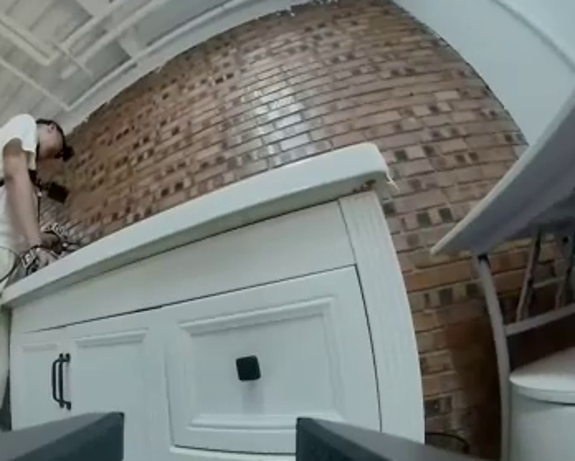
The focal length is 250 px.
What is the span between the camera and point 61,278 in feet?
1.223

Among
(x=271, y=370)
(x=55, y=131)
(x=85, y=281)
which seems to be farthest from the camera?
(x=55, y=131)

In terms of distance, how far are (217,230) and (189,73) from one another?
1.324 metres

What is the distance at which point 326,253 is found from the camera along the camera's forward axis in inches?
12.46

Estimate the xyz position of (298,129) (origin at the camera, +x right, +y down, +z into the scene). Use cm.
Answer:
(4.9, -36.3, 94.2)

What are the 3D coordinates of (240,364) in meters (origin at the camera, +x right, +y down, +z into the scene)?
(-0.050, 0.161, 0.271)

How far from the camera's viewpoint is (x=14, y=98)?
3.767ft

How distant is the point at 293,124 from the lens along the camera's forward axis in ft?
3.133

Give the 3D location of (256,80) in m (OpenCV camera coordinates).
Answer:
(-0.099, -0.670, 1.093)

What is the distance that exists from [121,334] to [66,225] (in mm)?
1333

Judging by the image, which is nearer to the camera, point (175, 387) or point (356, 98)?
point (175, 387)

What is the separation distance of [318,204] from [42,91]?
7.292 ft

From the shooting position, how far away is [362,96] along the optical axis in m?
0.922

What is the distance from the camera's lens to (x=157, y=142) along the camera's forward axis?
1.130 m

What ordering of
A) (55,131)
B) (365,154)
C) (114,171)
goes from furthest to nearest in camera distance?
(114,171) > (55,131) > (365,154)

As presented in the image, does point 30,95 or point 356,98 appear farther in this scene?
point 30,95

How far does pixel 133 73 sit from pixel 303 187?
5.768 ft

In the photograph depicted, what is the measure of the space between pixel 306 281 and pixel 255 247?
3.29 inches

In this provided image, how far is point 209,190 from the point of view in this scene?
0.946m

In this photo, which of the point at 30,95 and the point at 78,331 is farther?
the point at 30,95

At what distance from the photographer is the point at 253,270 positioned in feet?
1.076

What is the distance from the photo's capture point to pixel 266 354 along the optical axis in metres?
0.284

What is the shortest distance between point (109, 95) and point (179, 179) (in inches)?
44.92
